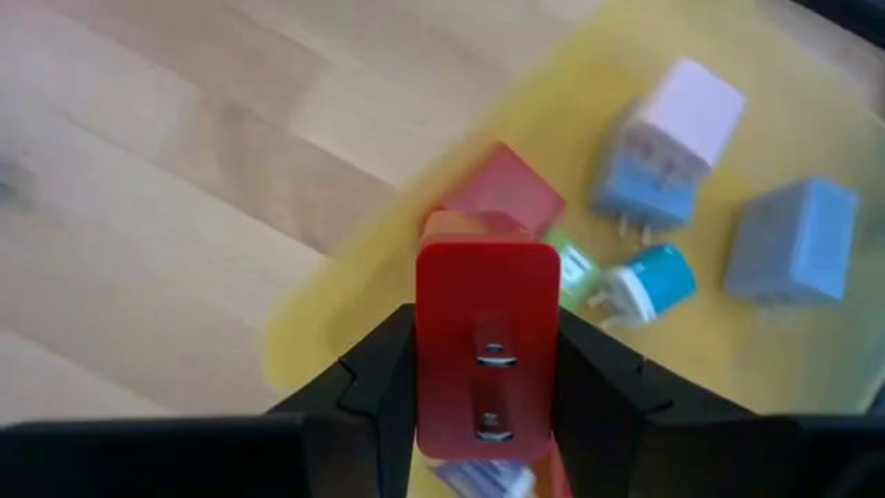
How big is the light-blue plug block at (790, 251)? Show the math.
Actual span ≈ 6.2 cm
Endpoints: (780, 303), (805, 179)
Apparent span = sqrt((805 - 780)^2 + (303 - 179)^2) = 126 px
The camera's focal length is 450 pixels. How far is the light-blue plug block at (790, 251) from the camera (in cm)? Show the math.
Distance = focal length * actual span / apparent span = 450 * 6.2 / 126 = 22.1 cm
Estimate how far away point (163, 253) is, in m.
0.210
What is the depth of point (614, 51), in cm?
26.6
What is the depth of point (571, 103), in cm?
25.6
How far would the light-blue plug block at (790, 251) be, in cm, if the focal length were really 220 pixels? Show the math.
Distance = focal length * actual span / apparent span = 220 * 6.2 / 126 = 10.8 cm
